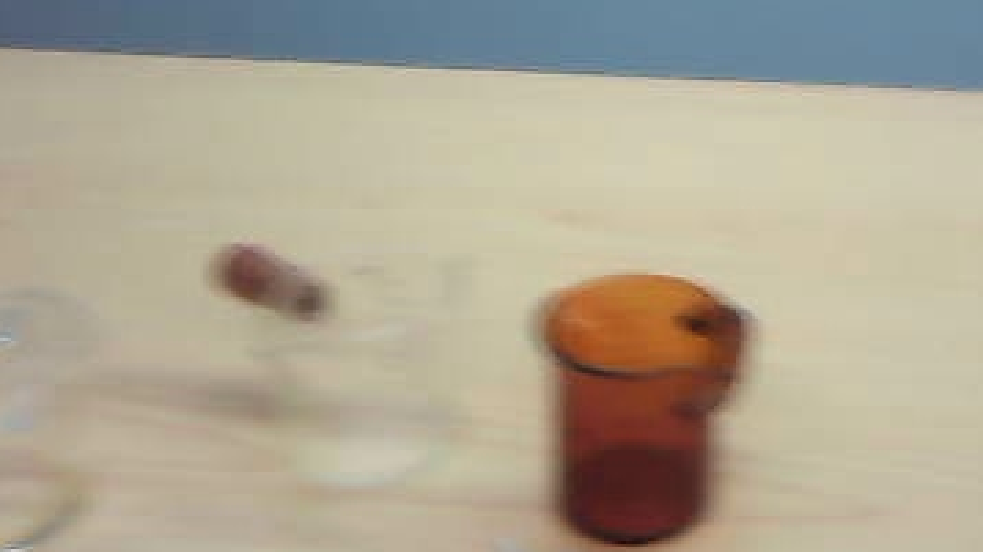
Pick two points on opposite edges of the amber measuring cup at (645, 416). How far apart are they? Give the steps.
Physical span: about 7.8 cm
Edge pixels: (645, 276), (645, 539)
Span in pixels = 539 - 276 = 263 px
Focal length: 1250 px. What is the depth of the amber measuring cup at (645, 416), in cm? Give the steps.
Distance from the camera = focal length * physical span / span in pixels = 1250 * 7.8 / 263 = 37.1 cm
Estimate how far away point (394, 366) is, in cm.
45.3
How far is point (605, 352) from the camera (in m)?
0.39
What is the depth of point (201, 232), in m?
0.56
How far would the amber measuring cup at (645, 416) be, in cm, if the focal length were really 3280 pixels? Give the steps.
Distance from the camera = focal length * physical span / span in pixels = 3280 * 7.8 / 263 = 97.3 cm
